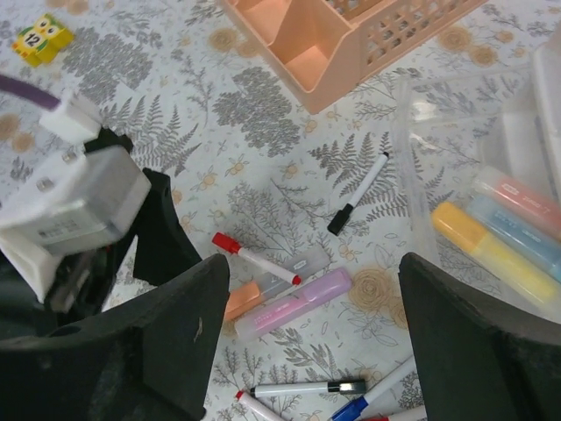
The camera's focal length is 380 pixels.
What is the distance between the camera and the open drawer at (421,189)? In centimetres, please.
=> 38.3 cm
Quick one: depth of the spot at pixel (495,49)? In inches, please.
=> 16.5 in
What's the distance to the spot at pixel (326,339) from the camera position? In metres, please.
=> 0.353 m
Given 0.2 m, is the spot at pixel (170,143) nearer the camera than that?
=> no
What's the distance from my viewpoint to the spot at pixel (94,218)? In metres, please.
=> 0.164 m
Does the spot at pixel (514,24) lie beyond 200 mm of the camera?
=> yes
